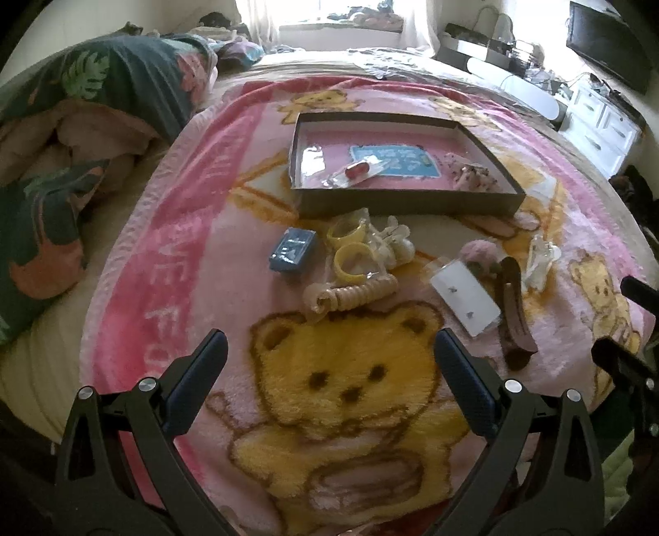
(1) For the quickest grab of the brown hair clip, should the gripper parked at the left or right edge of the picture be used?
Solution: right
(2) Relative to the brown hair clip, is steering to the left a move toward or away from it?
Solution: away from
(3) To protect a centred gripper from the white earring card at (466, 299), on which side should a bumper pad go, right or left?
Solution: right
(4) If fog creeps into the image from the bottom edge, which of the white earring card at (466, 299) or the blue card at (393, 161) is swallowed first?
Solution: the white earring card
